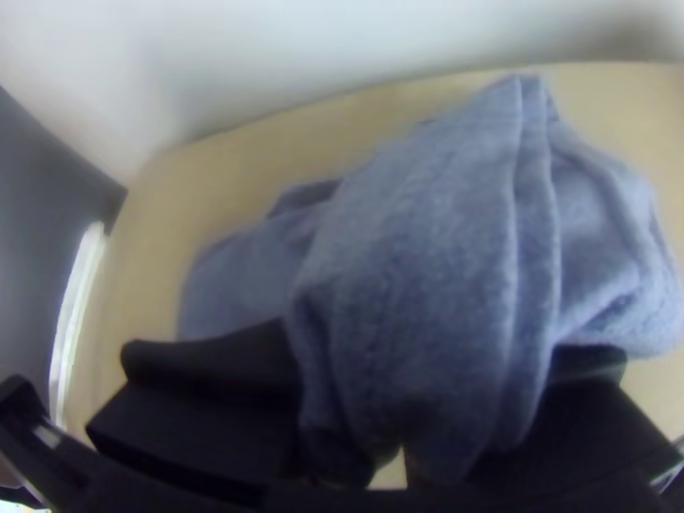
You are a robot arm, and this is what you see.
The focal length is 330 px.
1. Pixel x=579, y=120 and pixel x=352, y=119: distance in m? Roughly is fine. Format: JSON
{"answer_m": 0.20}
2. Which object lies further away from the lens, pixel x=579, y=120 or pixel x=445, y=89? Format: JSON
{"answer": "pixel x=445, y=89"}
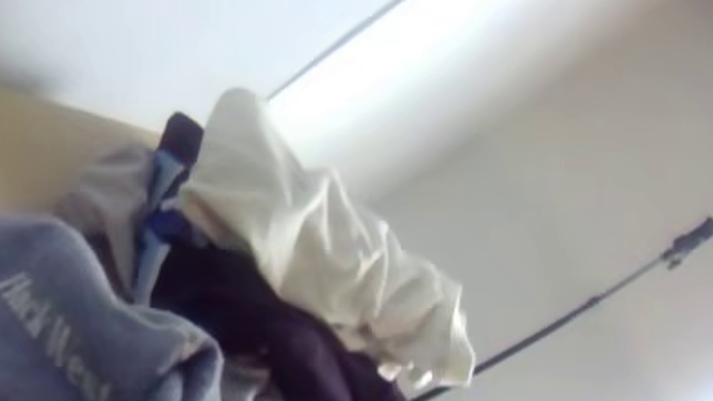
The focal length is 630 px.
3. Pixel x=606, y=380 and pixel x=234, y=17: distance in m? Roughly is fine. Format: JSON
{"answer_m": 1.30}
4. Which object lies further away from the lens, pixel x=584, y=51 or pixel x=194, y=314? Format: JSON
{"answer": "pixel x=584, y=51"}
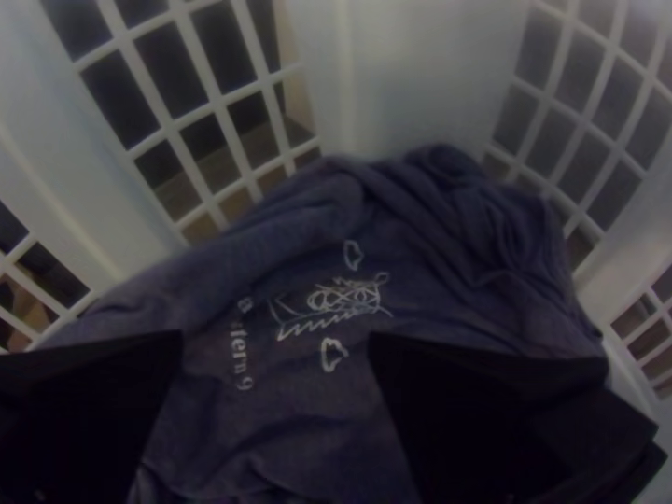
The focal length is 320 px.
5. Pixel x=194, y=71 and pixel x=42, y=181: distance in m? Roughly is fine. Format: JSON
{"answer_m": 0.07}
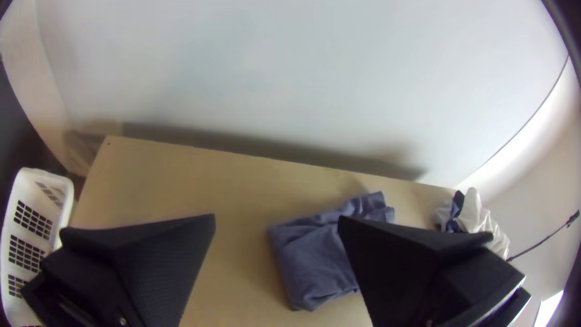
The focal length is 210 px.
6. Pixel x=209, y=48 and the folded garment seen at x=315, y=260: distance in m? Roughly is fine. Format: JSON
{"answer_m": 0.47}
